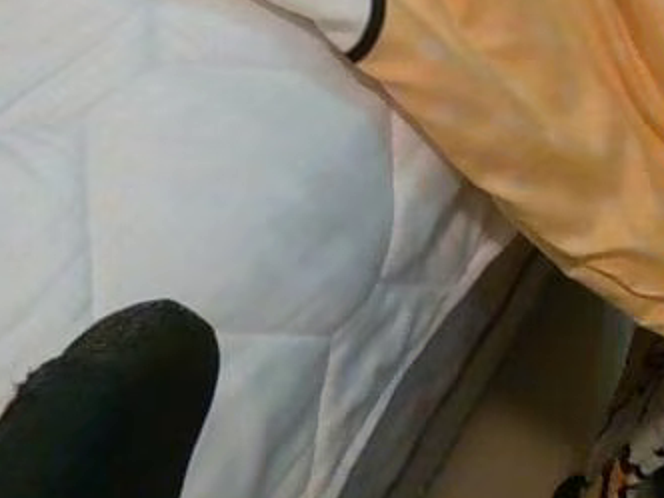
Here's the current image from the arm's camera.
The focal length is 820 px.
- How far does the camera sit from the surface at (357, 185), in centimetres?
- I'd estimate 33.5 cm.
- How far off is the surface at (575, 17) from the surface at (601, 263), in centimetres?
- My estimate is 11.7 cm.
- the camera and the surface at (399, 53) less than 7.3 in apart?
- Nope
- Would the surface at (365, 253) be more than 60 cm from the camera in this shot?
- Nope
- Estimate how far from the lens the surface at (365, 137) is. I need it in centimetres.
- That's 34.0 cm.
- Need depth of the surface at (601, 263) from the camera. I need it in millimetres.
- Approximately 360 mm.
